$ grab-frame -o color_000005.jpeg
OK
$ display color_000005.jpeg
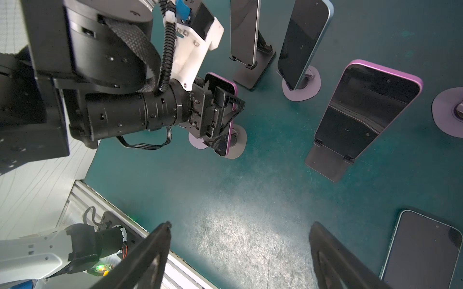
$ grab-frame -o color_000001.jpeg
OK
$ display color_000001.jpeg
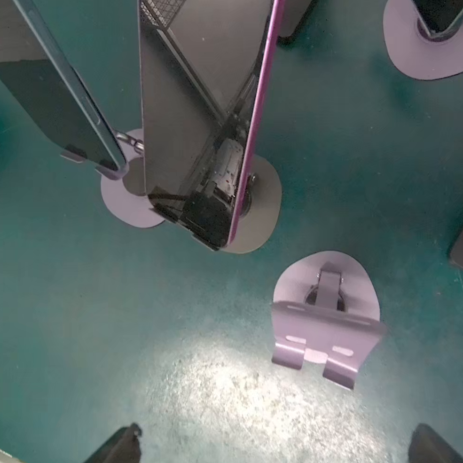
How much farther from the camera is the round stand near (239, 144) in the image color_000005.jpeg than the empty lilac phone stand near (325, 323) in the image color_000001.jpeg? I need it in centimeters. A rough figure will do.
25cm.
